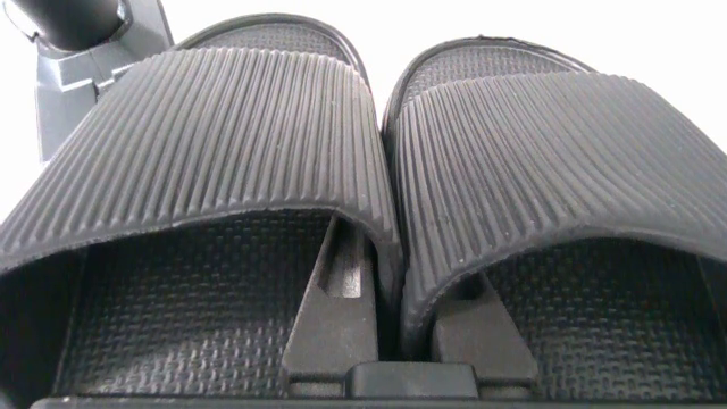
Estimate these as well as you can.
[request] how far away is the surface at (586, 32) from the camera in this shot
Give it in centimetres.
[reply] Approx. 34 cm.
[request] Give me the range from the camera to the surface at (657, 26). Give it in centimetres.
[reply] Approx. 33 cm.
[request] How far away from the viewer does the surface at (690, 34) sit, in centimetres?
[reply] Approx. 32 cm.
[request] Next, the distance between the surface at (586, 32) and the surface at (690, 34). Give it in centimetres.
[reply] Approx. 8 cm.
